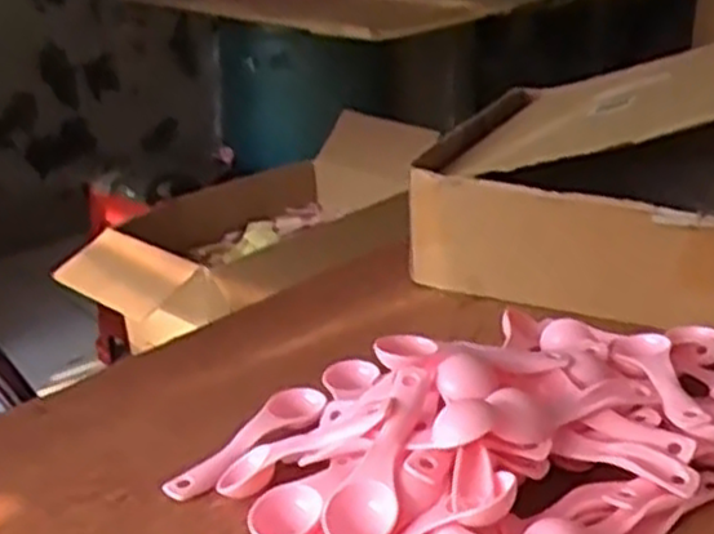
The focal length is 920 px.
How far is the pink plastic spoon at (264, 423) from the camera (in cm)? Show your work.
Edge pixels: (163, 493), (320, 392)
Physical span across the view ≈ 10.8 cm
Span in pixels = sqrt((320 - 163)^2 + (493 - 392)^2) = 187 px
Distance = focal length * physical span / span in pixels = 920 * 10.8 / 187 = 53.1 cm
